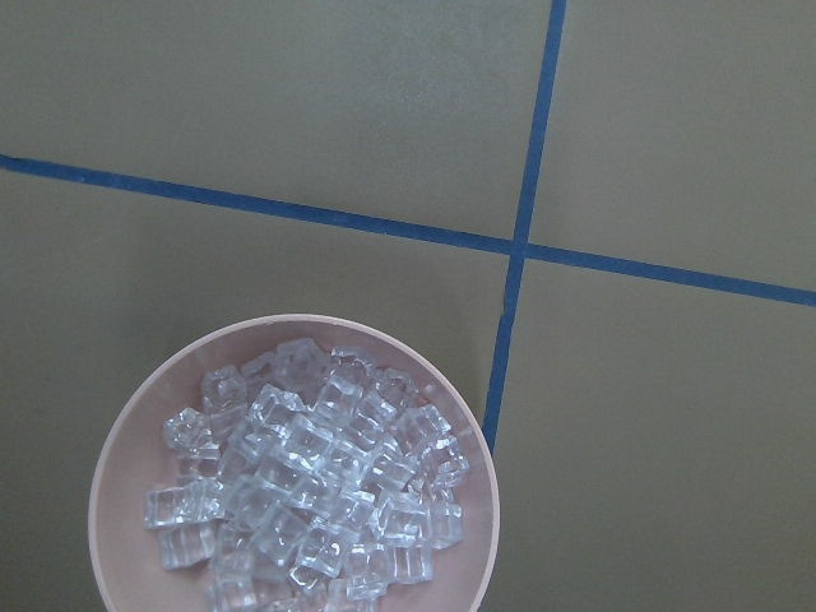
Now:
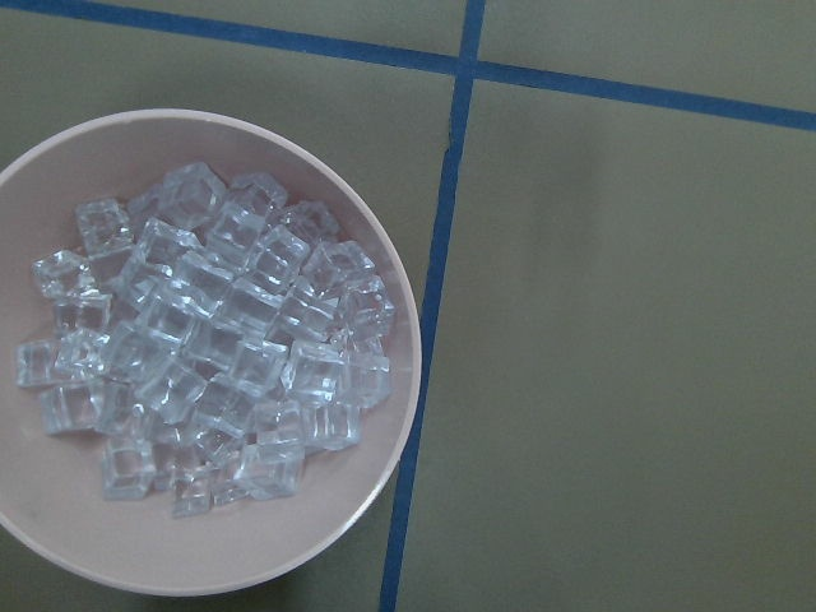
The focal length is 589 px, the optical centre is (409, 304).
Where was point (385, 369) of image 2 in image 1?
[457, 514]
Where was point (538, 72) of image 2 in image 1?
[578, 253]
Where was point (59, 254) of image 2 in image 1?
[184, 412]
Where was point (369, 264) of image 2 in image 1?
[446, 426]
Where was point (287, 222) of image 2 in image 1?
[377, 387]
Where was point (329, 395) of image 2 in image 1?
[409, 538]
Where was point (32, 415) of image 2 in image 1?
[154, 553]
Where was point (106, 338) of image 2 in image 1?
[220, 485]
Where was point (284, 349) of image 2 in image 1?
[373, 498]
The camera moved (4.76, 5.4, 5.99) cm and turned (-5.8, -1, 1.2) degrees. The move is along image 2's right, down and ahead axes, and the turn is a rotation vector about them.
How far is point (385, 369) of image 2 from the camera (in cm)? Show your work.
Match in image 1: (457, 514)
Lens distortion: small
Without the rotation = (457, 514) rotated by (5.8, 1, -1.2) degrees = (469, 448)
Parallax in x = 469 - 385 = 84 px
Pixels from centre = 469 - 409 = 60 px
Depth = (focal length · move right - pixels from centre · move ahead) / parallax = (589 · 4.76 - 60 · 5.99) / 84 = (2803.64 - 359.4) / 84 = 2444.24 / 84 = 29.1 cm
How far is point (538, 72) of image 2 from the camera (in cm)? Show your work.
Match in image 1: (578, 253)
Lens distortion: small
Without the rotation = (578, 253) rotated by (5.8, 1, -1.2) degrees = (590, 188)
Parallax in y = 188 - 72 = 116 px
Pixels from centre = 188 - 304 = -116 px
Depth = (focal length · move down - pixels from centre · move ahead) / parallax = (589 · 5.4 - (-116) · 5.99) / 116 = (3180.6 - (-694.84)) / 116 = 3875.44 / 116 = 33.4 cm
